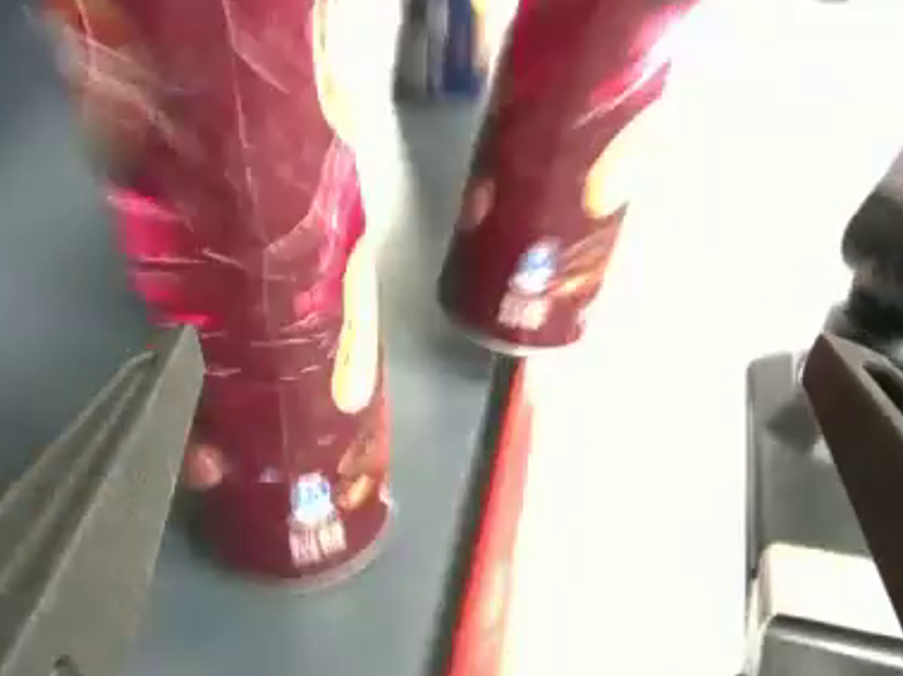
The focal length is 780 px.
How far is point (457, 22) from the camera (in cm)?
49.6
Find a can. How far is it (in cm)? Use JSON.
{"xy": [586, 58], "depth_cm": 25.7}
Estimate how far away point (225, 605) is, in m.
0.24
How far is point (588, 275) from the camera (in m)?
0.32
